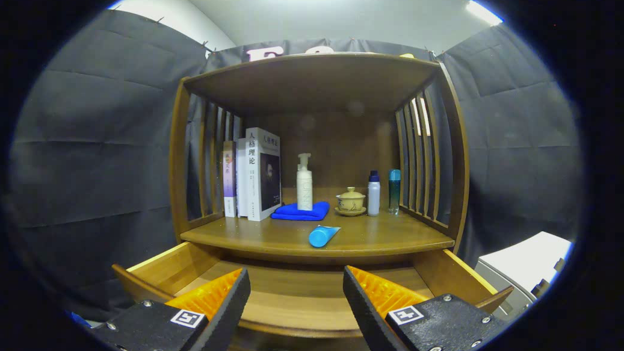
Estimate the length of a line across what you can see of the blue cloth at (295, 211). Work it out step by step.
Physical span ≈ 13.9 cm
Opposite edges: (275, 211), (328, 211)
Apparent span = 328 - 275 = 53 px
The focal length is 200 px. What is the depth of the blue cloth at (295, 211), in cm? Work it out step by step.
Distance = focal length * physical span / apparent span = 200 * 13.9 / 53 = 52.5 cm
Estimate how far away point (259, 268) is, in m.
0.427
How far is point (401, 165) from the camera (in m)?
0.549
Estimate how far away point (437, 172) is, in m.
0.326
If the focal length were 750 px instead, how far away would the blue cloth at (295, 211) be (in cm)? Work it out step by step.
Distance = focal length * physical span / apparent span = 750 * 13.9 / 53 = 196.7 cm
